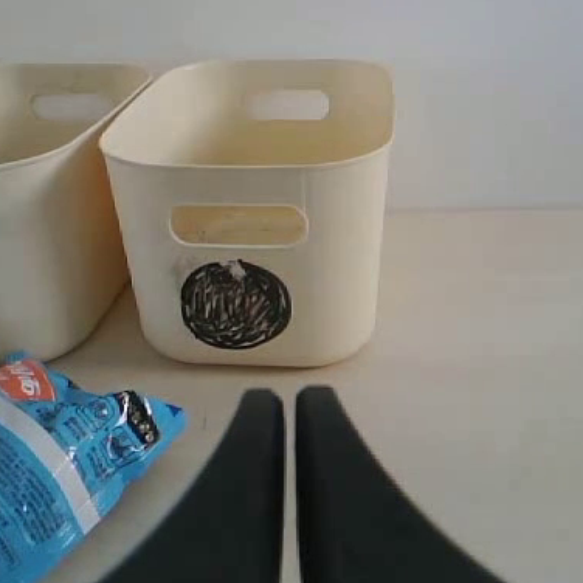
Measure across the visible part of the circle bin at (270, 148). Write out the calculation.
True span ≈ 15.5 cm
Edge pixels: (118, 213), (382, 213)
Span in the image = 382 − 118 = 264 px
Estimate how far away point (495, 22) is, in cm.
61.2
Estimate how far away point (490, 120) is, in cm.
65.3
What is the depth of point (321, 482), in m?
0.09
